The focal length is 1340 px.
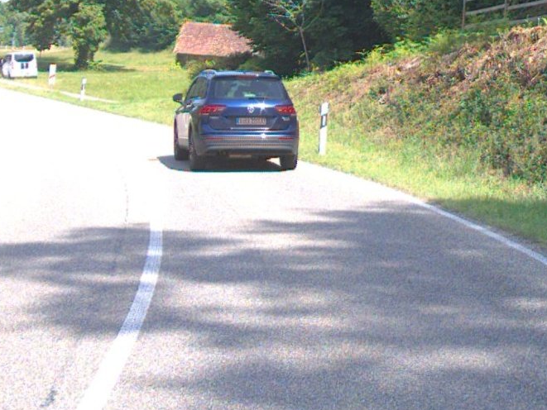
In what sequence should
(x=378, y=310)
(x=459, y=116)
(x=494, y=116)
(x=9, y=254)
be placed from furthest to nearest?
(x=459, y=116) > (x=494, y=116) > (x=9, y=254) > (x=378, y=310)

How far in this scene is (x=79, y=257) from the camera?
12.1 meters

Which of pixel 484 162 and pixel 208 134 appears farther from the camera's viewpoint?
pixel 484 162

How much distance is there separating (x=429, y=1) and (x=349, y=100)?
864cm

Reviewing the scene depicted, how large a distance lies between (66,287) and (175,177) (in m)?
11.2

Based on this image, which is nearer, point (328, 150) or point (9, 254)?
point (9, 254)

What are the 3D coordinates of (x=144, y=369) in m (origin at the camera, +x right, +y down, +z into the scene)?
(-0.67, 0.83, 7.30)

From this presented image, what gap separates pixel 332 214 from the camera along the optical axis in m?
15.5

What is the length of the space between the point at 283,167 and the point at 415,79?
10.2m

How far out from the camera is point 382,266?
36.9 ft

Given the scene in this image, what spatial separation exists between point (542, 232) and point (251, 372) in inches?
255

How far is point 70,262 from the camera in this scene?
1179 centimetres

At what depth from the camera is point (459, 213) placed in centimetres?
1546

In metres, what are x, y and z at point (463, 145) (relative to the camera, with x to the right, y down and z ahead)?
(3.73, -1.10, 26.03)

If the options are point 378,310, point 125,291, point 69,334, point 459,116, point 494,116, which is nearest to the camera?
point 69,334

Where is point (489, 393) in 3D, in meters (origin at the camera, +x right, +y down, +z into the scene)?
(1.07, 0.89, 6.62)

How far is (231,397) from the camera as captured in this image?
679 centimetres

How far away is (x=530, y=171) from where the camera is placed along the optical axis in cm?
2182

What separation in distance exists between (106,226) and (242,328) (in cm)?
623

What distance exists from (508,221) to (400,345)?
21.6ft

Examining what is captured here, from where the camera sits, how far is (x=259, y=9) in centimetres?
5500

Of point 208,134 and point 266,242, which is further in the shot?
point 208,134

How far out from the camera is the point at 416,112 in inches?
1217
